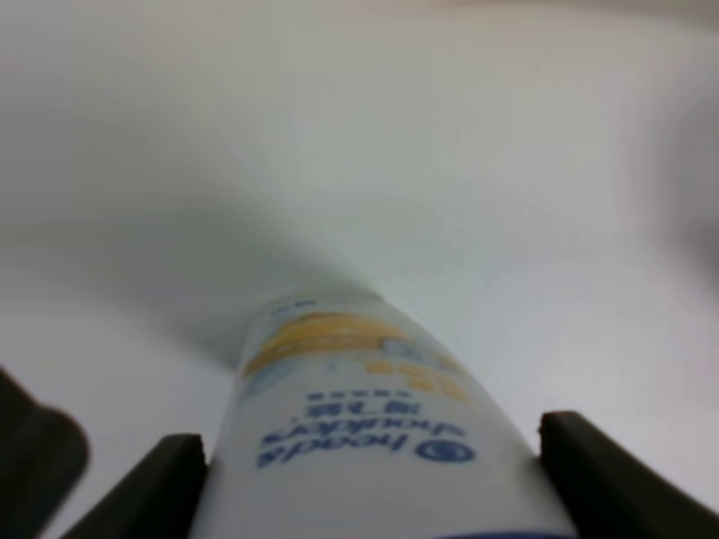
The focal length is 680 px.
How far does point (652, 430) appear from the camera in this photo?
243 millimetres

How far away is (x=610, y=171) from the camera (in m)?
0.212

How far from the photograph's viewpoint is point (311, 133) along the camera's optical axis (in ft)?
0.630

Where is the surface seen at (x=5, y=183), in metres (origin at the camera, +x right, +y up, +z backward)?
(-0.094, 0.024, -0.179)

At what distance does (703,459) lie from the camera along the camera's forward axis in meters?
0.252

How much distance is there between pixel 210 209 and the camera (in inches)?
7.58

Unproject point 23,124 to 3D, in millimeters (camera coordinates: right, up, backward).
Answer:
(-89, 39, -178)

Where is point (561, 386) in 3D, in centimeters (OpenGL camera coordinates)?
(6.5, -3.8, -22.9)

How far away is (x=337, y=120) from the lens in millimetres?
192

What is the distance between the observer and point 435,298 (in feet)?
0.696

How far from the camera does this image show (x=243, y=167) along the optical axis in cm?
19.1

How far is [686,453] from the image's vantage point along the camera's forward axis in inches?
9.80
